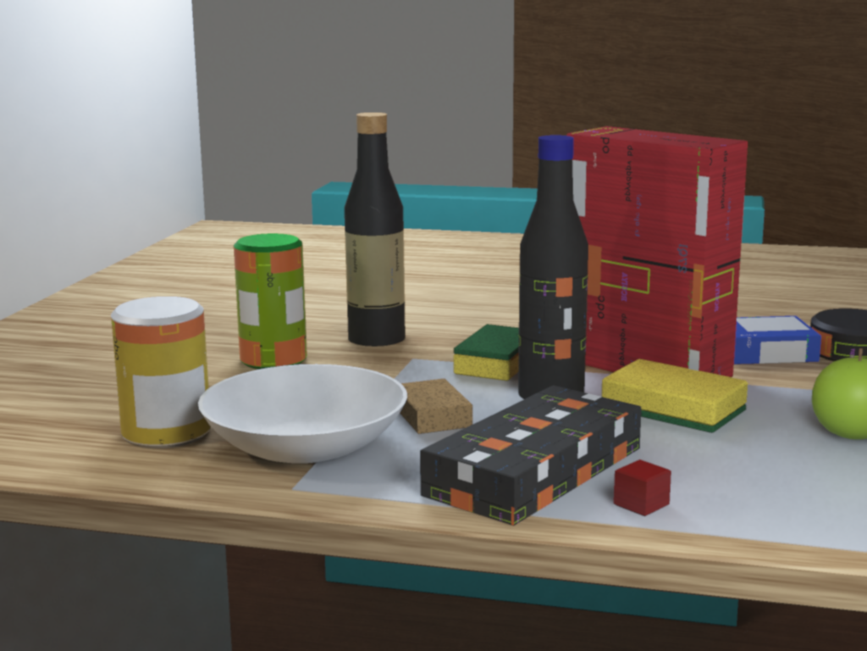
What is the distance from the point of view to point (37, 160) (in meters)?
1.44

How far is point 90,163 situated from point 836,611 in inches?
66.45

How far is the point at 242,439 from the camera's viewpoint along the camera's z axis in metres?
0.95

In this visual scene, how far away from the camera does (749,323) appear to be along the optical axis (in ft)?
4.11

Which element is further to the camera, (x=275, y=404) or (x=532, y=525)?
(x=275, y=404)

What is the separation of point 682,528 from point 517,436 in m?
0.14

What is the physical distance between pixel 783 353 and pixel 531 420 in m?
0.36

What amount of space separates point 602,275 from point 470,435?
0.30 m

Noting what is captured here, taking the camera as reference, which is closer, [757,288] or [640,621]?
[757,288]

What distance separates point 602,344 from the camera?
46.96 inches

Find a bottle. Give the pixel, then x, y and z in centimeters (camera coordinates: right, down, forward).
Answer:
(374, 242), at (-5.9, -8.2, 124.9)

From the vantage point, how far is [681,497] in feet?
3.02

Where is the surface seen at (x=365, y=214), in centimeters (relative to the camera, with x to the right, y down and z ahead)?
(-6.7, -11.0, 124.2)

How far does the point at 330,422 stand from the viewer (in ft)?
3.48

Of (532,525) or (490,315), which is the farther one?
(490,315)

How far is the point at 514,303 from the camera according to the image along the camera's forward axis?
1.43 meters

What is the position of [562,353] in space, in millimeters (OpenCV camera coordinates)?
(113, 25, 1096)

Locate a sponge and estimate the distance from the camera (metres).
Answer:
(678, 394), 1.052 metres

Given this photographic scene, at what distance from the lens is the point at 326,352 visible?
126.4 cm
